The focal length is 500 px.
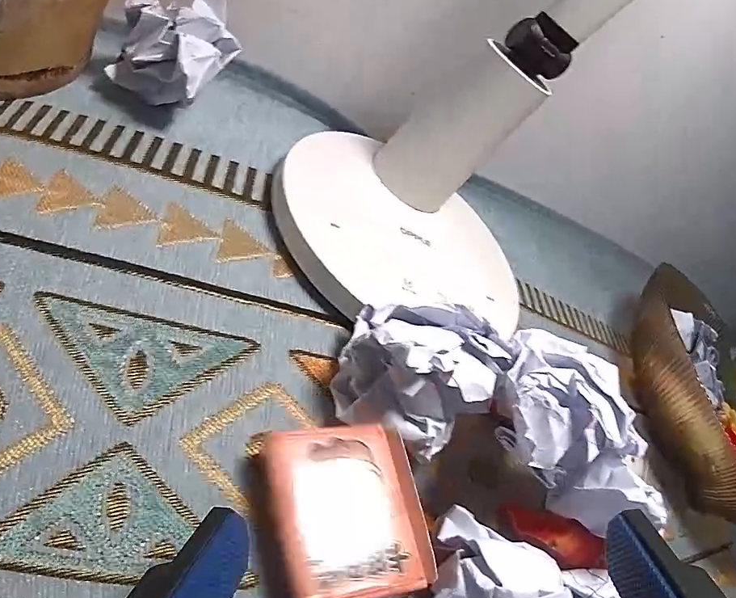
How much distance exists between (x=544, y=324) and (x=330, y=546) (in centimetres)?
24.9

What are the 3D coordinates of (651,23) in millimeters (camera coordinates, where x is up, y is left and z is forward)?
(206, -189, 270)

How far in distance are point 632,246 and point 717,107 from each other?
6.87 inches

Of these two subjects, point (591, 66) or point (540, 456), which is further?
point (591, 66)

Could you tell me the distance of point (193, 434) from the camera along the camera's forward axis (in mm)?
149

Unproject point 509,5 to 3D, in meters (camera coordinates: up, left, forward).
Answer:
(0.190, -0.082, 0.267)

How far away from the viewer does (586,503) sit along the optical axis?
0.521ft

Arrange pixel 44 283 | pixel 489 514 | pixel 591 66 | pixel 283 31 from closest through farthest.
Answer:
pixel 44 283 < pixel 489 514 < pixel 283 31 < pixel 591 66

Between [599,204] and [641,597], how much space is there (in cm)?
39.5

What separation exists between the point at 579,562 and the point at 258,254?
18.3 centimetres

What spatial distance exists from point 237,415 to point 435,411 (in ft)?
0.231

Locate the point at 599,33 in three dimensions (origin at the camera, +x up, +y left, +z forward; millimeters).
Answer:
(191, -150, 281)

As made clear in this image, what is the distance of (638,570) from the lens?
0.257 ft

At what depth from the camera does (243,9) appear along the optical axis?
0.839 ft

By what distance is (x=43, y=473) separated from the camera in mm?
113

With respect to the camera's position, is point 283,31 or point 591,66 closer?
point 283,31

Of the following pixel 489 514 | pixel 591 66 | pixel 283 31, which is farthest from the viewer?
pixel 591 66

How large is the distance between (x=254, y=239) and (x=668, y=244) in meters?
0.431

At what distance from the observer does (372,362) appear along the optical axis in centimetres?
17.4

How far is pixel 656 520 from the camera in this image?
13.9 centimetres

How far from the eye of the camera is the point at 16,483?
10.6 cm

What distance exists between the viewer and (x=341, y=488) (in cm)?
14.5

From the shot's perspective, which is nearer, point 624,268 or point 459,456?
point 459,456
